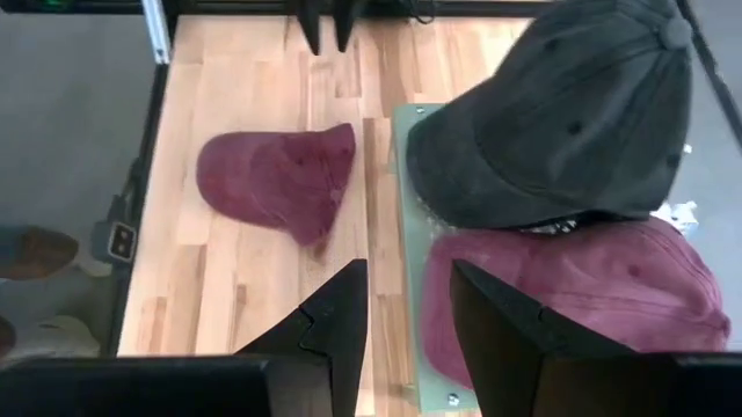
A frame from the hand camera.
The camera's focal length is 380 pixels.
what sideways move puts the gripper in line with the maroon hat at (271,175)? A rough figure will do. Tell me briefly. Taken left-right from the claw, the maroon hat at (271,175) is located 0.16 m left.
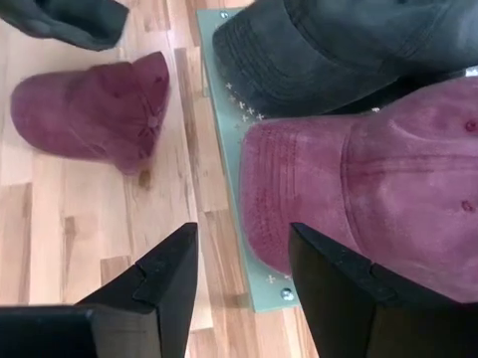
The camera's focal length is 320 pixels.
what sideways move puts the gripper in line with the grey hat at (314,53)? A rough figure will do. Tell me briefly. Taken left-right from the claw, the grey hat at (314,53) is located 0.07 m right.
